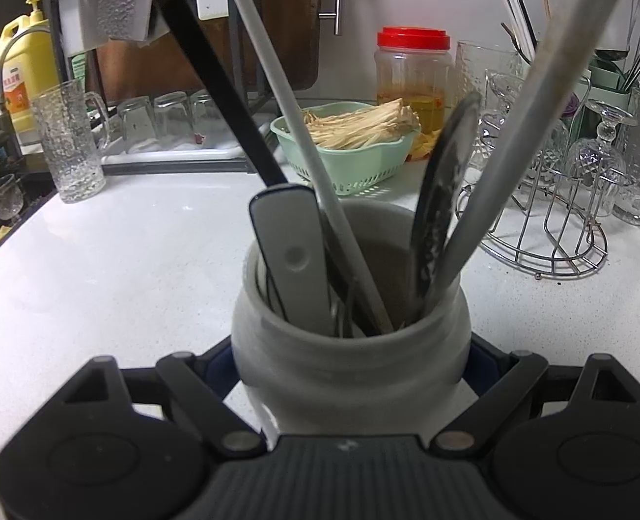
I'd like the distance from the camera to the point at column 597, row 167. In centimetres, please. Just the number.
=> 26.9
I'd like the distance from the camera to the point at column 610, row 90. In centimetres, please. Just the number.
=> 29.9
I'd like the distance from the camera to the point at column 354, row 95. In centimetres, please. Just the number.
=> 50.3
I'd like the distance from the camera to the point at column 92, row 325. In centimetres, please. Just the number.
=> 25.1
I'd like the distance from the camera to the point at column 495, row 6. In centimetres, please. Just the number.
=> 36.1
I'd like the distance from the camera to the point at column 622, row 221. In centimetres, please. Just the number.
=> 32.0
